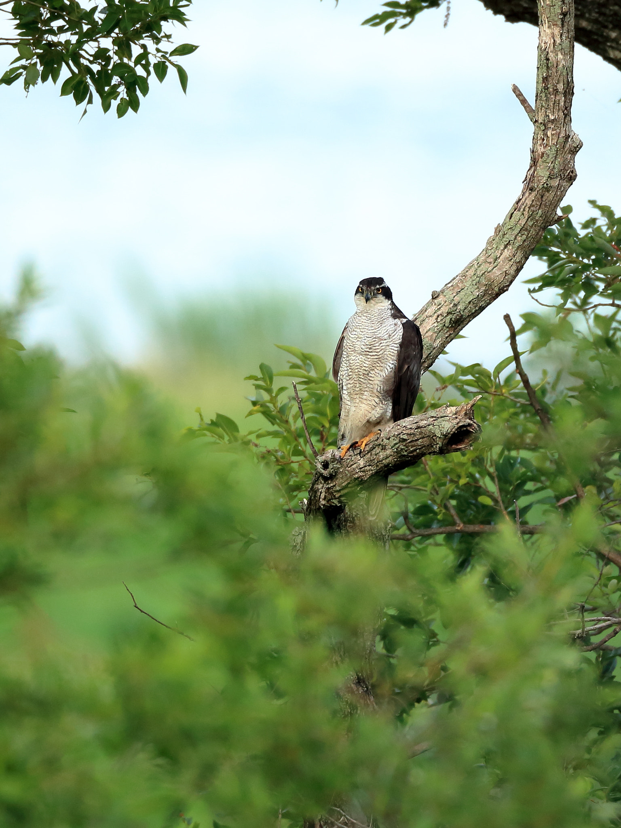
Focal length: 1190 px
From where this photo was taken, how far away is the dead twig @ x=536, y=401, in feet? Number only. 8.9
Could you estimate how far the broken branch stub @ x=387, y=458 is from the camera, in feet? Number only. 8.0
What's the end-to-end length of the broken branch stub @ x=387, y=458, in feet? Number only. 1.4
